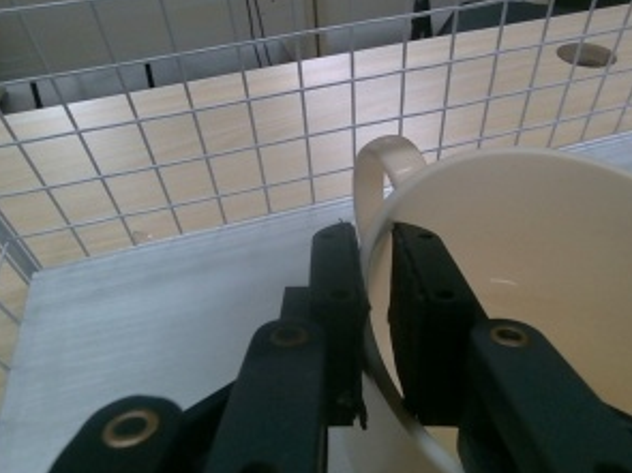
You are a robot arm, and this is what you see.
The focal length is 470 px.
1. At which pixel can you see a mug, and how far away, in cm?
(568,298), 16.8 cm
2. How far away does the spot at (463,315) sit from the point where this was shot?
The spot at (463,315) sits about 7.4 cm away.
